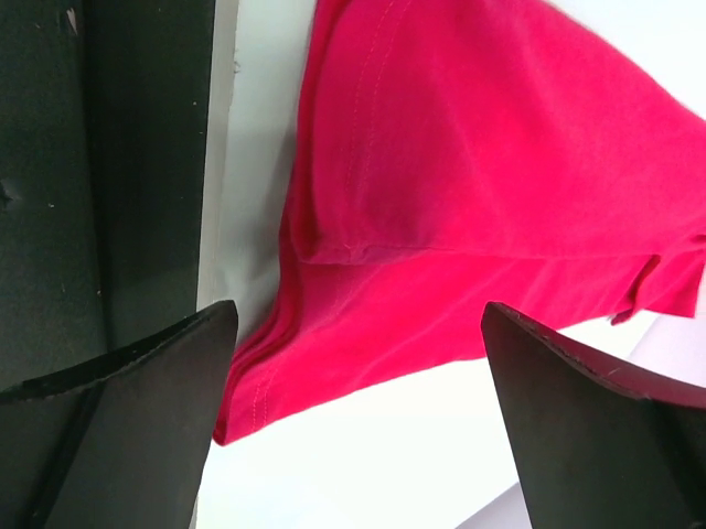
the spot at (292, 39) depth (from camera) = 131 mm
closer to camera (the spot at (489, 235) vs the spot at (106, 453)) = the spot at (106, 453)
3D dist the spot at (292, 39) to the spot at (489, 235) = 121 mm
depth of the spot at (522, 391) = 118 mm
